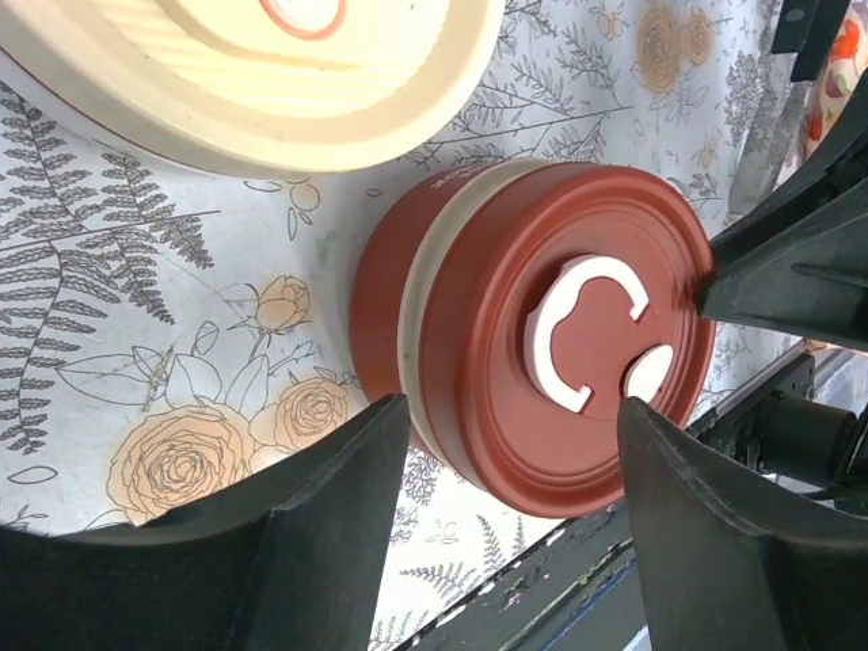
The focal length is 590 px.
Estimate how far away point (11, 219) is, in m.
0.137
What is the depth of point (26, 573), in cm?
3.8
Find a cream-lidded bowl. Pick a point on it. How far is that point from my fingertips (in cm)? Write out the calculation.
Where the fingertips would meet: at (513, 405), depth ~ 14.9 cm
Cream-lidded bowl: at (254, 88), depth ~ 11.3 cm
Ahead = object depth - fingertip depth = 11.3 - 14.9 = -3.6 cm
Right of the fingertips ~ -5.0 cm
Down from the fingertips ~ -6.6 cm
Straight-line distance = sqrt(ahead**2 + right**2 + down**2) = sqrt((-3.6)**2 + (-5.0)**2 + (-6.6)**2) = 9.0 cm
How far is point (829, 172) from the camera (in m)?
0.225
